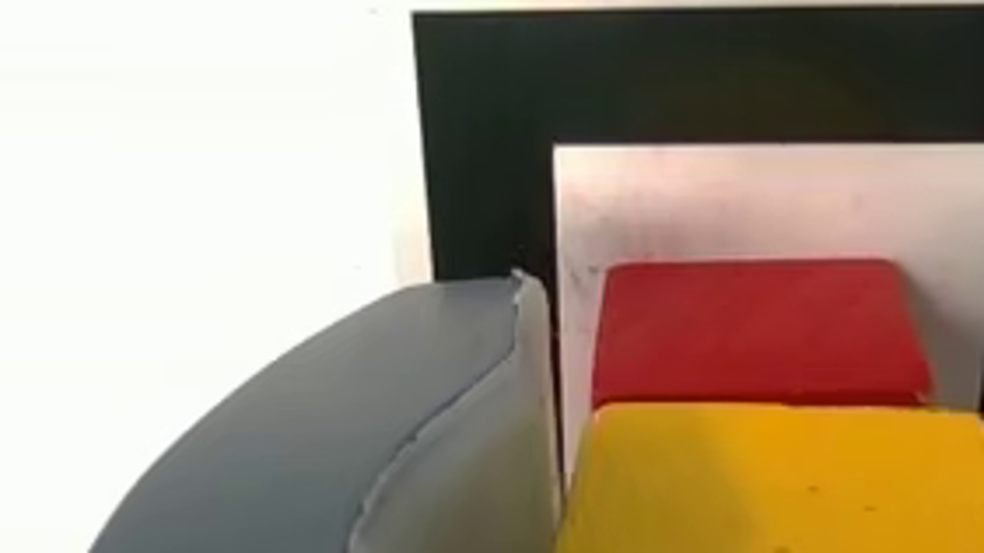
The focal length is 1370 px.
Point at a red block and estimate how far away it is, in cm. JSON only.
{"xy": [723, 330], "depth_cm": 17.4}
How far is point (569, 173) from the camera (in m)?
0.189
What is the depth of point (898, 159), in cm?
18.3
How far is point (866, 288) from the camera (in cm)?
18.1
